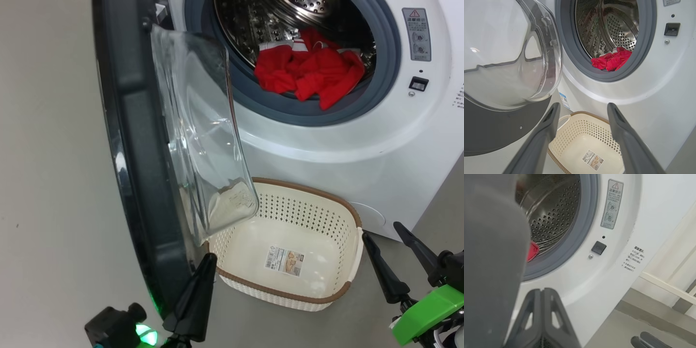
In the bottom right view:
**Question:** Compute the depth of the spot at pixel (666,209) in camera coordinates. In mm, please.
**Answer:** 428 millimetres or so.

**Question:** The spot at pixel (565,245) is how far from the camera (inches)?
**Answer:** The camera is 18 inches from the spot at pixel (565,245).

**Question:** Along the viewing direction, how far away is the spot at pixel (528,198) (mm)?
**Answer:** The camera is 657 millimetres from the spot at pixel (528,198).

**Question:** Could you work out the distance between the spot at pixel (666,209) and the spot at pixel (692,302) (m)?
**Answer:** 1.11 metres

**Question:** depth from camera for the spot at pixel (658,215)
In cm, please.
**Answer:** It's about 43 centimetres away.

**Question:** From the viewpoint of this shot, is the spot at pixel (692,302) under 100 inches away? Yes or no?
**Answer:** yes

